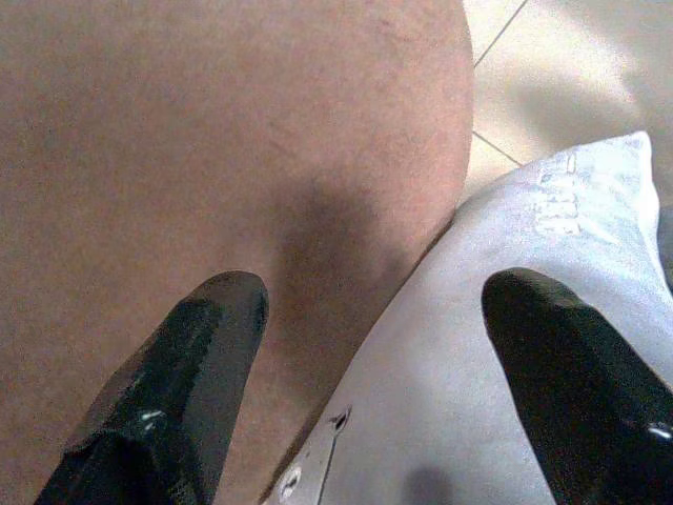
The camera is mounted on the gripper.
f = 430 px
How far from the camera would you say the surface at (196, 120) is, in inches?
11.5
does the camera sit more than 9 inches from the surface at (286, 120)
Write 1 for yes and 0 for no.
1
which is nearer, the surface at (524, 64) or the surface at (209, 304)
surface at (209, 304)
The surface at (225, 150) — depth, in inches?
11.3
